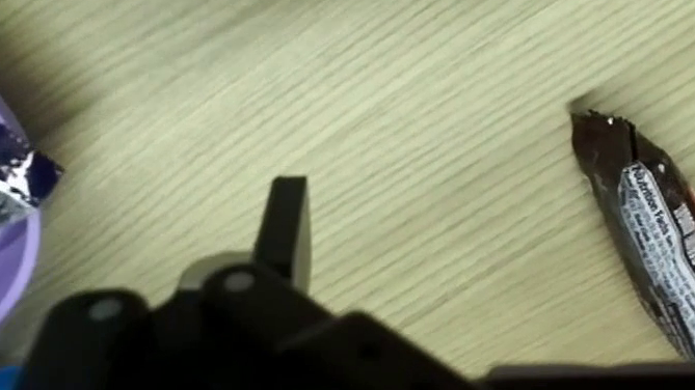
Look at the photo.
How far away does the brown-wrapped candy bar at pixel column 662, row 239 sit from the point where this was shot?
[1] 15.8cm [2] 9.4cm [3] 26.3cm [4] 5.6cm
3
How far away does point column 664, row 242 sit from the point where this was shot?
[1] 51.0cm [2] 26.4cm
2
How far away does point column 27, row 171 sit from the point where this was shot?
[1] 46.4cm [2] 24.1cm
2
